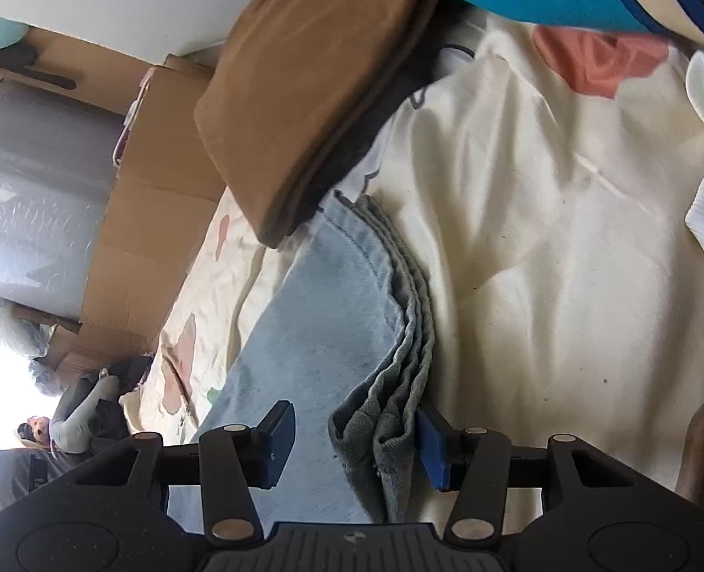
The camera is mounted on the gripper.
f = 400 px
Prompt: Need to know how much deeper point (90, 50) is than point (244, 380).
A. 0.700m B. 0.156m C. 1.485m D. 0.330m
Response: D.

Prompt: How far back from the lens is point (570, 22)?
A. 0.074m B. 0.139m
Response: B.

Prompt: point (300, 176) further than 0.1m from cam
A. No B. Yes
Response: B.

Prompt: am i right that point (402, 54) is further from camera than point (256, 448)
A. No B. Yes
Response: B.

